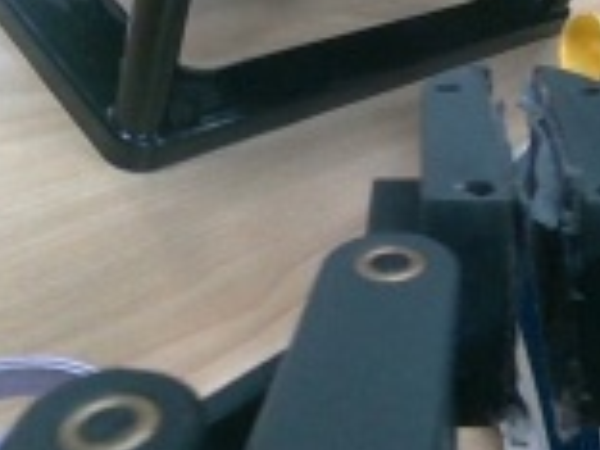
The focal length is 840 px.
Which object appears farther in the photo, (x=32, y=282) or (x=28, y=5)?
(x=28, y=5)

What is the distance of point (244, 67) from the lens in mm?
328

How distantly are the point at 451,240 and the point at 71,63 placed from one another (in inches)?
9.73

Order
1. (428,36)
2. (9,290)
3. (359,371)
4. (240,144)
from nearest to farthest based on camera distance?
(359,371) < (9,290) < (240,144) < (428,36)

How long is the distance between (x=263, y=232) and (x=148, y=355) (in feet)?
0.20

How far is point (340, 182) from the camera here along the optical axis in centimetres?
31.6

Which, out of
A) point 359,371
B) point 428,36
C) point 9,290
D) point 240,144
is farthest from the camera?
point 428,36

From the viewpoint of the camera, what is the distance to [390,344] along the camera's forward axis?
0.07 metres

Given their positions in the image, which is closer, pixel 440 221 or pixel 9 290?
pixel 440 221

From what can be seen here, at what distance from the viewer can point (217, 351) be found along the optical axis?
0.26 meters

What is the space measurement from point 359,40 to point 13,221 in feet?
0.53

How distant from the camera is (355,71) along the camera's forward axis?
1.136 feet

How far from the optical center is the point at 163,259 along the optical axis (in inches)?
10.81

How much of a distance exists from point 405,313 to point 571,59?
0.656 ft

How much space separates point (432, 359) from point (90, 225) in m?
0.23

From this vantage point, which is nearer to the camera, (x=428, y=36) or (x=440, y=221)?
(x=440, y=221)

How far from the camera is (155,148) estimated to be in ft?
0.96

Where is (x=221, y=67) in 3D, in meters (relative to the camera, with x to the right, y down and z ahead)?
(-0.029, -0.060, 0.325)

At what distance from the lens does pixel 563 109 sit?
9.6cm

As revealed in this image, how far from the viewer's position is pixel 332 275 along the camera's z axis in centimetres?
7.6

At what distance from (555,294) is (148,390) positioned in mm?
42

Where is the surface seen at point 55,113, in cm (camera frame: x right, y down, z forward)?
(-8.2, -3.9, 30.4)

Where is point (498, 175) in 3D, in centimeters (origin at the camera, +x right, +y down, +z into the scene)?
(2.1, -0.5, 8.5)
